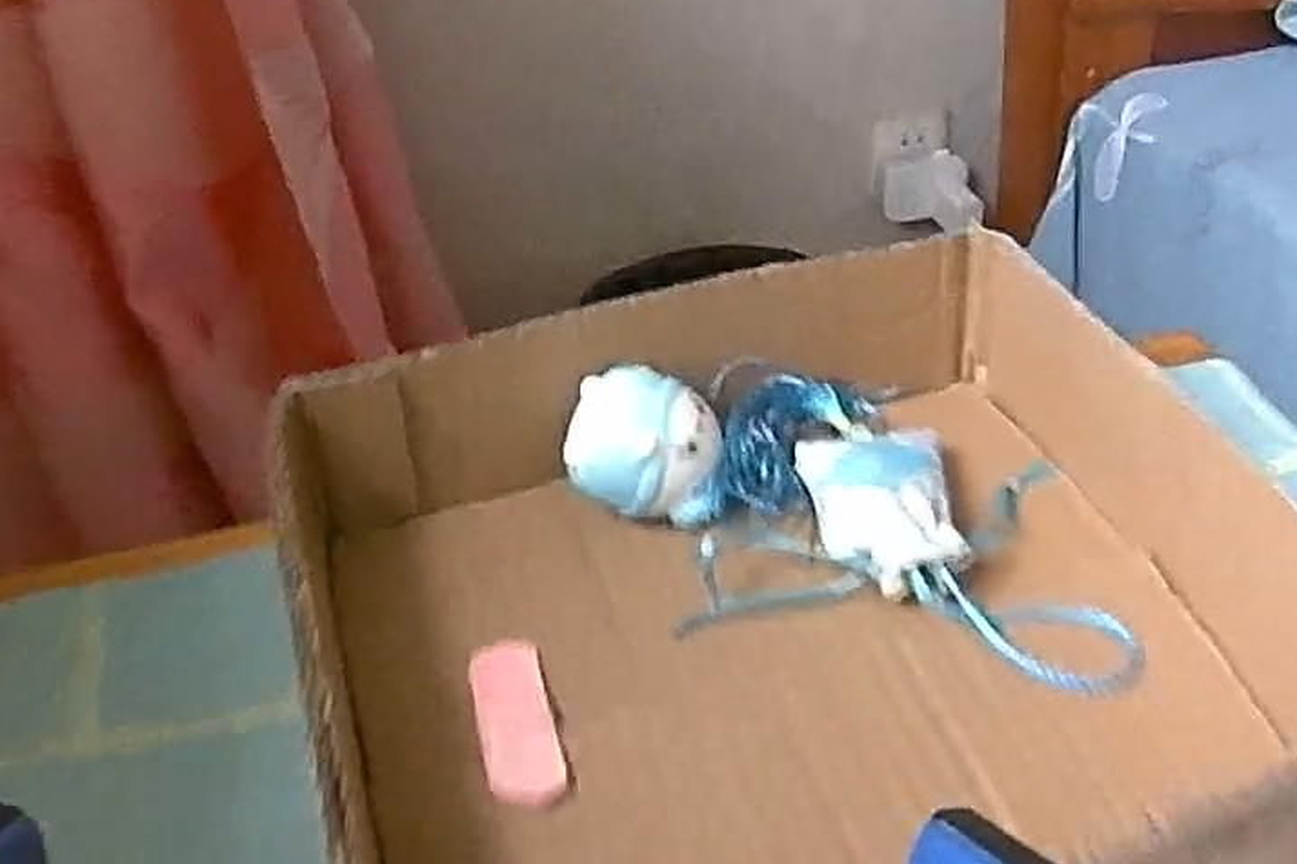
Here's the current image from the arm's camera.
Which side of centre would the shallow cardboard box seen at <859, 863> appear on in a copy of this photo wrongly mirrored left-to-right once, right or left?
Left
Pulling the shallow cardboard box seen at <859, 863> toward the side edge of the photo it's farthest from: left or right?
Left
